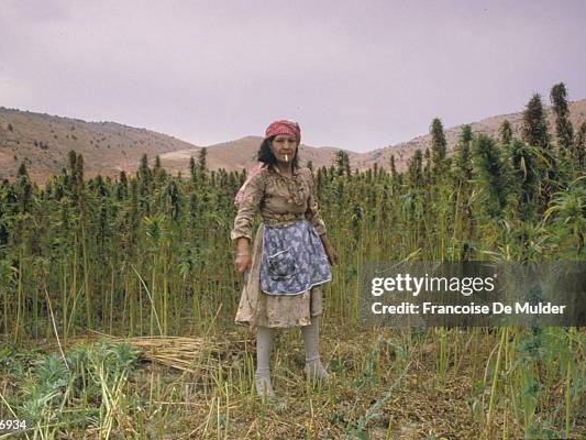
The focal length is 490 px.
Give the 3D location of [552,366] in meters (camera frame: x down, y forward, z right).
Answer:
(0.88, 2.89, 1.55)

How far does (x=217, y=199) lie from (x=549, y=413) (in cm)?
453

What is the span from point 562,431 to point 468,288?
1253mm

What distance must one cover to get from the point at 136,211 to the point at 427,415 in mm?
3920

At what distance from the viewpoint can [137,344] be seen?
435 centimetres

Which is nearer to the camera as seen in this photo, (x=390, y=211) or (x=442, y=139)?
(x=442, y=139)

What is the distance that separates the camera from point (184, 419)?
3.09 m

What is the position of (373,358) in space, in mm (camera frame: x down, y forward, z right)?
(1024, 3594, 595)

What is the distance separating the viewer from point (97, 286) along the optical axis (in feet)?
19.7

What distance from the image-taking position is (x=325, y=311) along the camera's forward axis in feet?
17.7

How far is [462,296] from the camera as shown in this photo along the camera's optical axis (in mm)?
3789

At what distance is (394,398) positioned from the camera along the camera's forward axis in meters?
3.33

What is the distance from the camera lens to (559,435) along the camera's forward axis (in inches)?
90.4

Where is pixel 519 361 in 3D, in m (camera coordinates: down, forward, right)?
(0.61, 2.09, 0.98)

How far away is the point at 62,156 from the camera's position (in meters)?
41.1

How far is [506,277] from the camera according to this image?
7.43 feet

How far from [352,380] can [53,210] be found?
385 cm

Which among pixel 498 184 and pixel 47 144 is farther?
pixel 47 144

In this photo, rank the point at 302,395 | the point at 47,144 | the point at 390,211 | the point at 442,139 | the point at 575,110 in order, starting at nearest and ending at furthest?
the point at 302,395 < the point at 442,139 < the point at 390,211 < the point at 575,110 < the point at 47,144

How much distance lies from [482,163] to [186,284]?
4.60m

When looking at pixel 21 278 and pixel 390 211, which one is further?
pixel 390 211

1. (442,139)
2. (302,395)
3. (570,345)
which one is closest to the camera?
(570,345)

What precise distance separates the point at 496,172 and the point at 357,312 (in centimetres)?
334
